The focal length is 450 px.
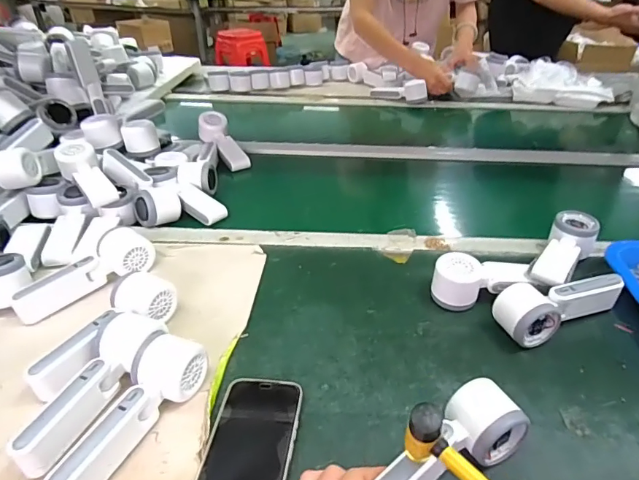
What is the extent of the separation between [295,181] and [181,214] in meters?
0.307

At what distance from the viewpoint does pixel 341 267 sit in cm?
64.4

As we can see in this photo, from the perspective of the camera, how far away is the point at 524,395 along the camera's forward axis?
45.9 centimetres

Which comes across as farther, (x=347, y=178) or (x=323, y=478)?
(x=347, y=178)

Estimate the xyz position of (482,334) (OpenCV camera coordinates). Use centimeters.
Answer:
(19.4, 11.3, 52.4)

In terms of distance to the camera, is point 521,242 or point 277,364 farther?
point 521,242

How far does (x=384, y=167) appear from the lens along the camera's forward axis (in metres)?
1.724

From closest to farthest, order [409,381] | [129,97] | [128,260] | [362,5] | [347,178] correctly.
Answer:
1. [409,381]
2. [128,260]
3. [129,97]
4. [362,5]
5. [347,178]

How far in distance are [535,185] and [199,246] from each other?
63.71 inches

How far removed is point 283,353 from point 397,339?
135 millimetres

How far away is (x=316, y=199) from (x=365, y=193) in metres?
0.754

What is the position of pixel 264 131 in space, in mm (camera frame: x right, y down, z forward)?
(-232, -459, 1940)

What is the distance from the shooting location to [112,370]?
1.525ft

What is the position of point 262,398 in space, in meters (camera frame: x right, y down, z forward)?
(-0.056, 0.159, 0.455)

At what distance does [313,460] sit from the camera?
407 millimetres

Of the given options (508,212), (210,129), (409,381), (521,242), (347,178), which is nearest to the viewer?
(409,381)

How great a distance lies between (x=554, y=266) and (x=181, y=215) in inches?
22.12

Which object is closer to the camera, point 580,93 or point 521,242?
point 521,242

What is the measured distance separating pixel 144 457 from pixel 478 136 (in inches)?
48.99

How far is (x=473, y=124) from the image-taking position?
51.40 inches

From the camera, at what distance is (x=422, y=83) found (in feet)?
4.152

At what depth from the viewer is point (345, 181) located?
1728mm

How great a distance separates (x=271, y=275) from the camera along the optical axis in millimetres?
626
